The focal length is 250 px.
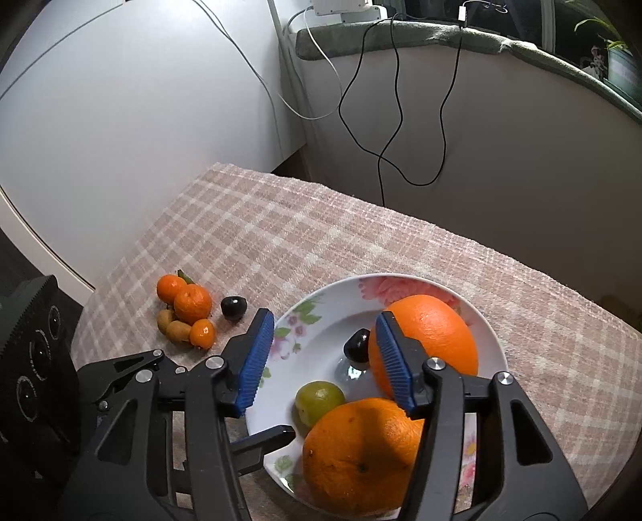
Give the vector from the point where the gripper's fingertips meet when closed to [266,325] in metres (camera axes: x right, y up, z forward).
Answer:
(-0.027, 0.004, -0.022)

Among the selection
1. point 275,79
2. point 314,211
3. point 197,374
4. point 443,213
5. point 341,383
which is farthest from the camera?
point 443,213

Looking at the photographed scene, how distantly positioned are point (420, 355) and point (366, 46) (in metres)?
0.488

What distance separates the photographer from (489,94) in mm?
279

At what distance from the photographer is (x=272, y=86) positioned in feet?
1.552

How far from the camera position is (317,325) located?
0.586ft

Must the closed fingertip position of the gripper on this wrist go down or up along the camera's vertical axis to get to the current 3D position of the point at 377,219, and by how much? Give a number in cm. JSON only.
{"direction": "up", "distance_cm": 7.3}

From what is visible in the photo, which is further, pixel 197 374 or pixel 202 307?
pixel 202 307

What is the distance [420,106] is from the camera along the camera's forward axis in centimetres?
37.5

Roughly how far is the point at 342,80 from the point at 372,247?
397 millimetres

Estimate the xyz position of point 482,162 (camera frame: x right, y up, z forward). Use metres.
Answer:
(0.314, 0.179, 0.389)

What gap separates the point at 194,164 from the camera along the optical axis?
410 mm

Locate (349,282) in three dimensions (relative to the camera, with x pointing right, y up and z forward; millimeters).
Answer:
(20, -22, 183)

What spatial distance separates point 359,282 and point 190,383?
14.0 centimetres

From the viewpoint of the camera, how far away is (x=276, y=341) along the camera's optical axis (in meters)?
0.168

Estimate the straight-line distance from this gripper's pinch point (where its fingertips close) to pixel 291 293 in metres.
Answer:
0.102

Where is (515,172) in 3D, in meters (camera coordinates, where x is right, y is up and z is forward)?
(0.373, 0.155, 0.351)

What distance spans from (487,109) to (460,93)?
5.5 centimetres

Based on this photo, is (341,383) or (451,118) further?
(451,118)

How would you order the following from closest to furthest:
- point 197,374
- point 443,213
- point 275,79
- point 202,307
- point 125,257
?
point 197,374 < point 202,307 < point 125,257 < point 275,79 < point 443,213

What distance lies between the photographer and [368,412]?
4.06 inches

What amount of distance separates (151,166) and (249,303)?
0.323 m

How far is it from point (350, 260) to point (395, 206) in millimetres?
444

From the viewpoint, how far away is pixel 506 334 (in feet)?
0.524

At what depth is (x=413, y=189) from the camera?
21.66 inches

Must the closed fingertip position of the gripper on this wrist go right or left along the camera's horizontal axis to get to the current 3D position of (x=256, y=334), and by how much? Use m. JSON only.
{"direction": "left", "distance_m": 0.028}

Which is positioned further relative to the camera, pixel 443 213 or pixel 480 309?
pixel 443 213
